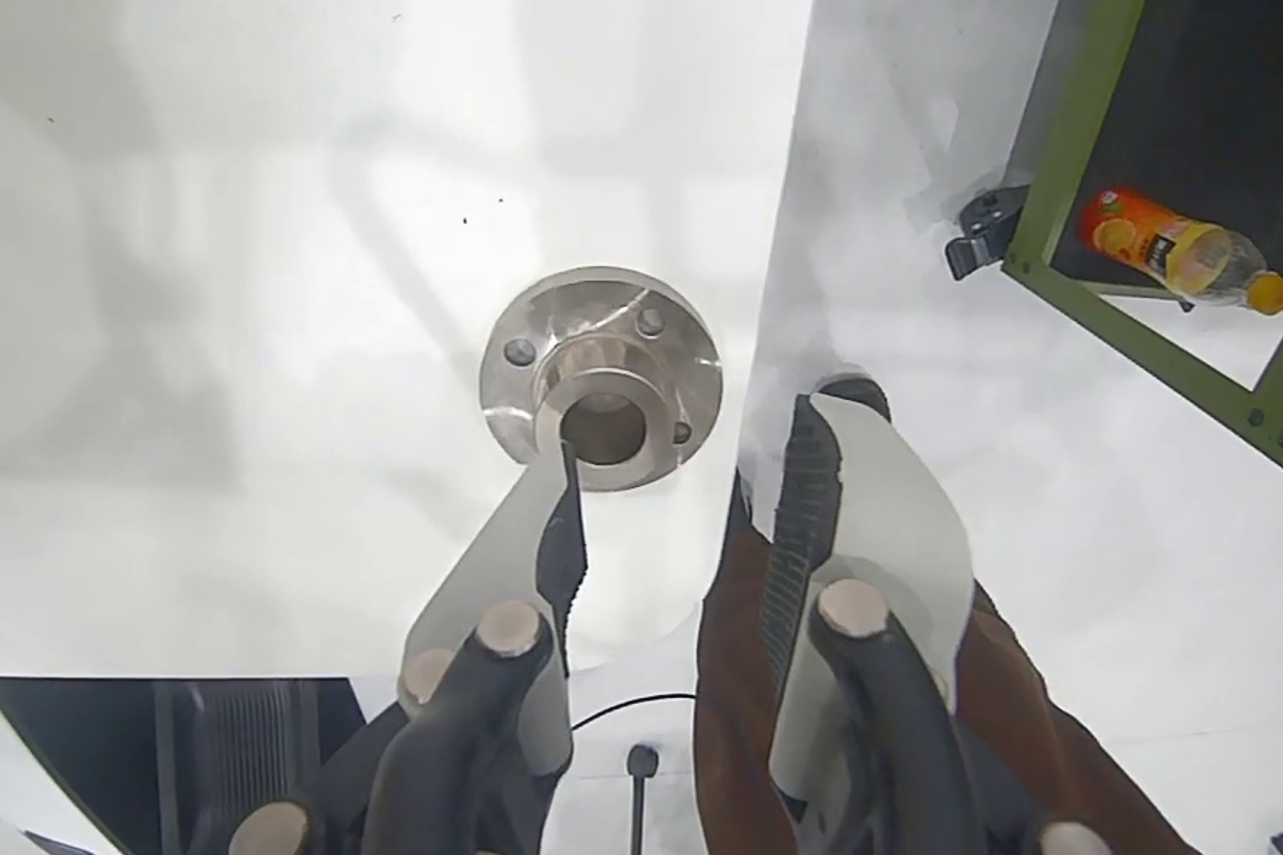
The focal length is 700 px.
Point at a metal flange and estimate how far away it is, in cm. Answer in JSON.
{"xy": [601, 386], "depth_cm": 14.4}
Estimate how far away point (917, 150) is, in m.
0.711
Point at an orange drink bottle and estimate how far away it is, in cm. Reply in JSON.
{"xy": [1177, 252], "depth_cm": 57.4}
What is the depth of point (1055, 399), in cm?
91.4
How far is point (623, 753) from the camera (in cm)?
121.6
